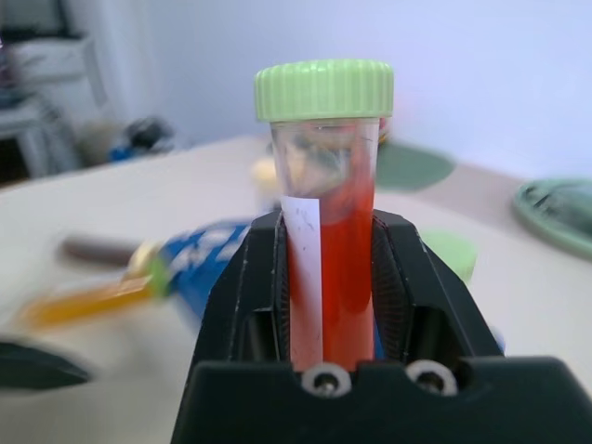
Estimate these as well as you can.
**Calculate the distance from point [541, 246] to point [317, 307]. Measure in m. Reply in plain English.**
They're about 0.390 m apart.

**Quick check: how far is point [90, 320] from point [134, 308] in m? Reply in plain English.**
~0.034 m

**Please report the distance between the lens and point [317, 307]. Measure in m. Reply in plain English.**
Somewhere near 0.093 m.

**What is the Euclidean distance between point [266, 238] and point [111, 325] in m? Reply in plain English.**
About 0.257 m apart.

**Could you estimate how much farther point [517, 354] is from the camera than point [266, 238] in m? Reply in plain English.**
Around 0.173 m, I think.

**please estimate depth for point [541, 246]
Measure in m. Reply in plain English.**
Looks like 0.388 m.

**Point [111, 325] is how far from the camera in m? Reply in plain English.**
0.287 m, roughly.

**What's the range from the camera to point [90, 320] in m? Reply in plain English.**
Point [90, 320] sits about 0.291 m away.

